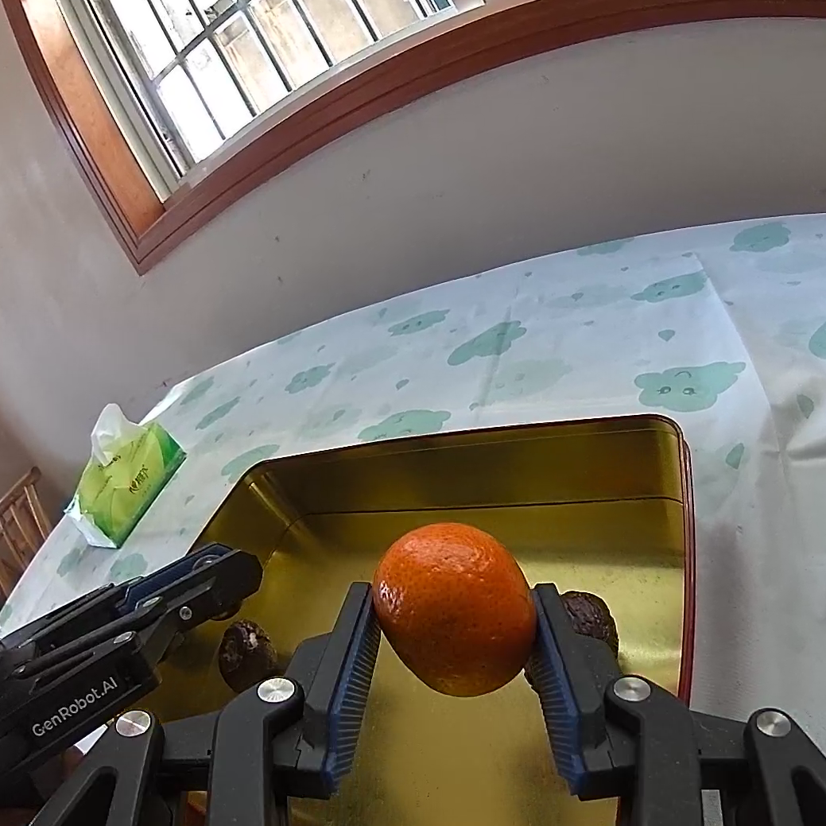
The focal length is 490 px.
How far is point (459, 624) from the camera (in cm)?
9.7
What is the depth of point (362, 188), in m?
0.57
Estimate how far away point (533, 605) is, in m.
0.11
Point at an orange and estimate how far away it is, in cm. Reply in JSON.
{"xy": [452, 593], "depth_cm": 9.9}
